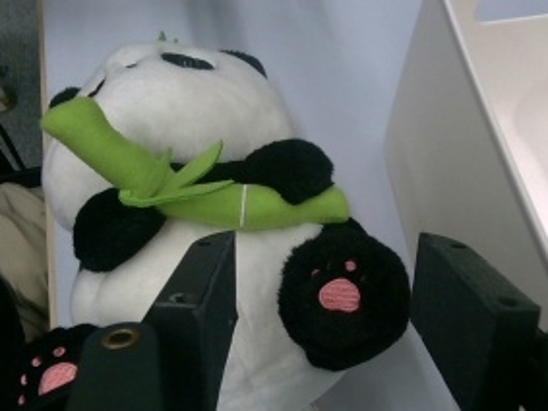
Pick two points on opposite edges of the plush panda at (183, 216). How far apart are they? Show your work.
True size: about 18.9 cm
Endpoints: (88, 83), (314, 400)
Size in the image = sqrt((314 - 88)^2 + (400 - 83)^2) = 389 px
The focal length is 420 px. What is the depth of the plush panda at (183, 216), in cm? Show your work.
Distance from the camera = focal length * true size / size in the image = 420 * 18.9 / 389 = 20.4 cm
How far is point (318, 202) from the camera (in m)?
0.177
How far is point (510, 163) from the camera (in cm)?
13.6
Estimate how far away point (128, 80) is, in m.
0.189
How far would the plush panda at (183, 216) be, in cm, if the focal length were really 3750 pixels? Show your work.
Distance from the camera = focal length * true size / size in the image = 3750 * 18.9 / 389 = 182.2 cm
